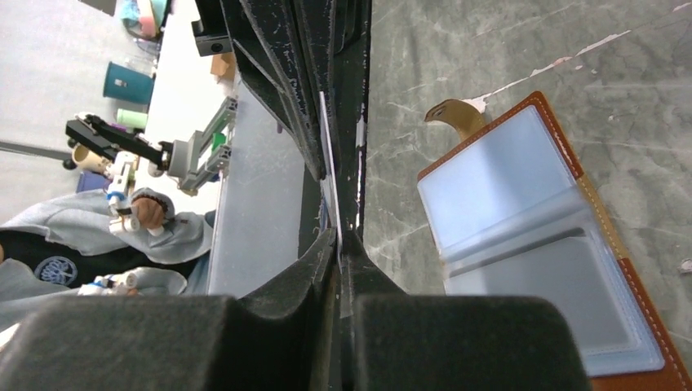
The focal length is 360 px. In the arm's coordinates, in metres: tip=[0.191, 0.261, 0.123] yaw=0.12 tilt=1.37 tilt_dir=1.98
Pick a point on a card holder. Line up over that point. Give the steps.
Card holder: at (527, 242)
Going straight down, the gripper lands at: (491, 261)
Gap right in the image ≈ 0.023 m
Gap up in the image ≈ 0.007 m
Image right, in the arm's axes = (cos(yaw), sin(yaw)) = (cos(0.12), sin(0.12)) = (0.993, 0.120)
Image up, in the arm's axes = (-sin(yaw), cos(yaw)) = (-0.120, 0.993)
Move = gap right × image right + gap up × image up = 0.023 × (0.993, 0.120) + 0.007 × (-0.120, 0.993) = (0.022, 0.010) m
Target = tip + move = (0.191, 0.261) + (0.022, 0.010) = (0.213, 0.271) m
Length of the move = √(0.022² + 0.010²) = 0.024 m
Already lined up (within 0.02 m)? 0.024 ≥ 0.02, so no
